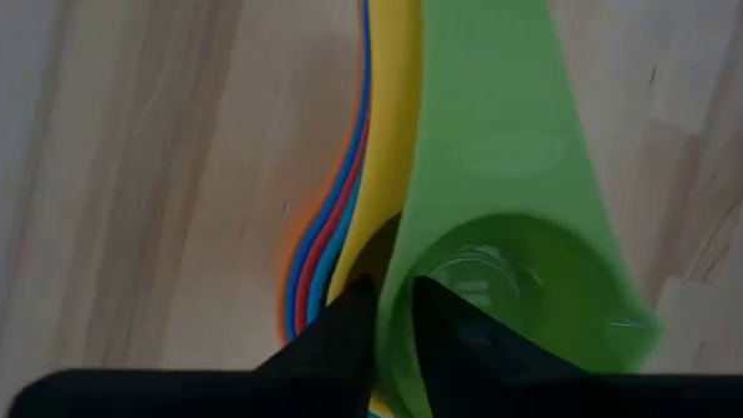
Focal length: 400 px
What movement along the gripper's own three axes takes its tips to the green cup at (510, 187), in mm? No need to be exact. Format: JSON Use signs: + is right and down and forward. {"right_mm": 26, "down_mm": -31, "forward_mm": 1}
